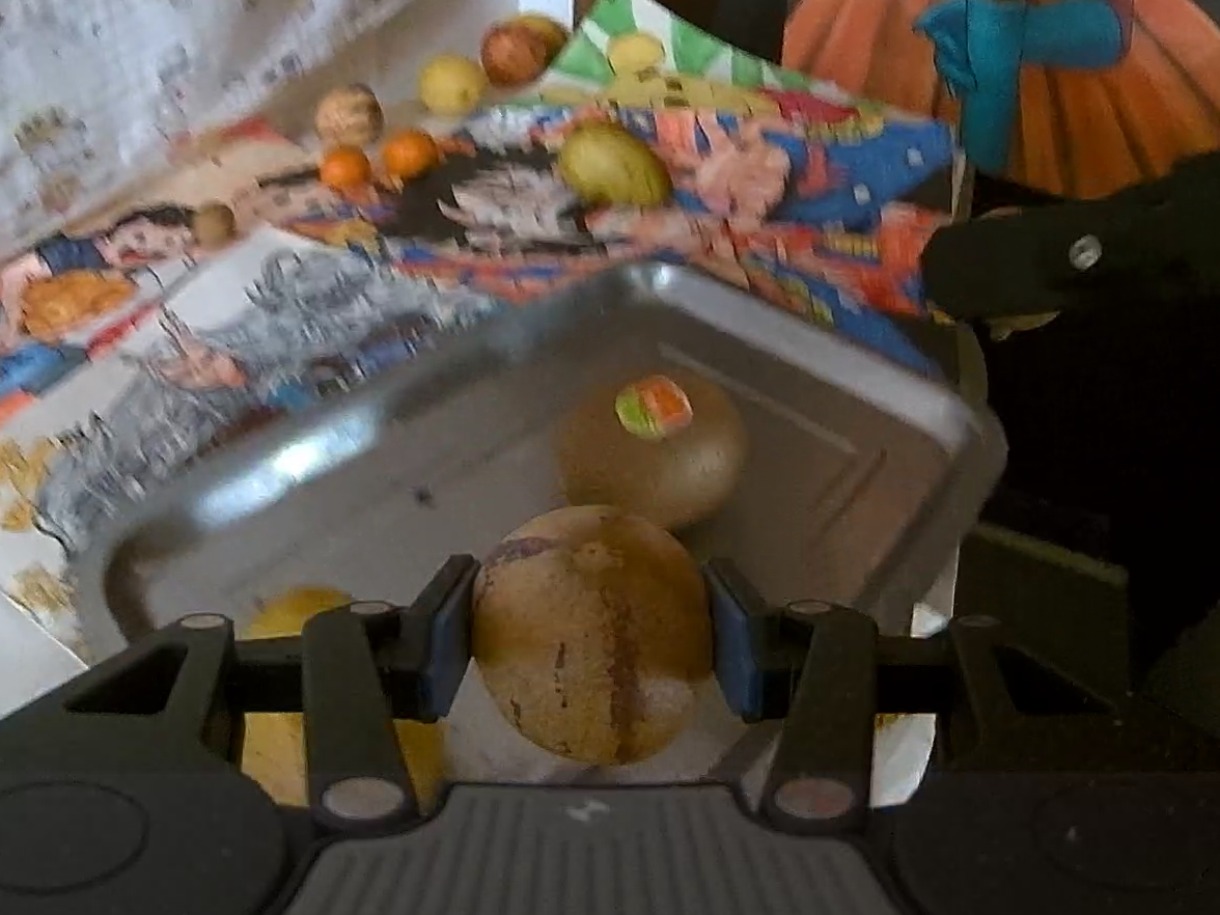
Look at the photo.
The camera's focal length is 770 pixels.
False or true: from the camera, it is false that the green mango is right of the striped round fruit at pixel (350, 113)? False
If a function returns true when its first argument is nearer the camera, does `check(the large tan round fruit at pixel (593, 644), the striped round fruit at pixel (350, 113))` return true? Yes
If a sonar at the camera pinged, whose echo would come back first, the large tan round fruit at pixel (593, 644) or the green mango? The large tan round fruit
If the picture were gradually cropped from its right side, which of the green mango or the striped round fruit at pixel (350, 113) would survive longer? The striped round fruit
